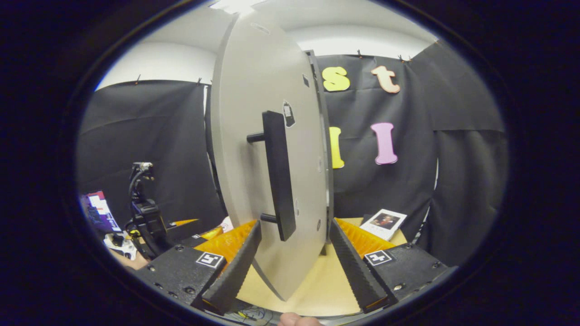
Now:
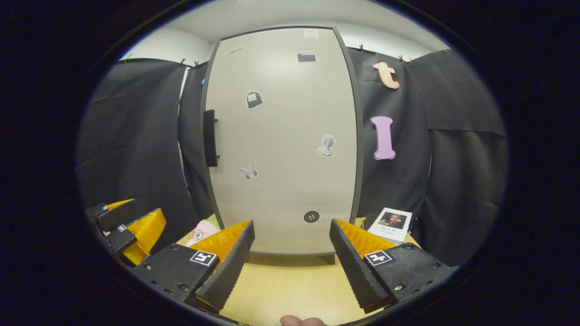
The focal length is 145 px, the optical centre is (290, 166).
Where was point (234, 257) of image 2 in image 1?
on the gripper
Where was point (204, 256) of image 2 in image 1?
on the gripper
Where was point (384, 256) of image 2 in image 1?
on the gripper
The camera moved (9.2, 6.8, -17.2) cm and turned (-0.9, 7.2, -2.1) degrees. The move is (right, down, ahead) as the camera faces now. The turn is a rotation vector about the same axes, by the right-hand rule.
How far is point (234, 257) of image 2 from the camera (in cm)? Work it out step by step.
In image 1: it moves with the camera, so can't triangulate
Estimated depth ≈ 7.8 cm
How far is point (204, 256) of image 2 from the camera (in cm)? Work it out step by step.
In image 1: it moves with the camera, so can't triangulate
Estimated depth ≈ 6.1 cm
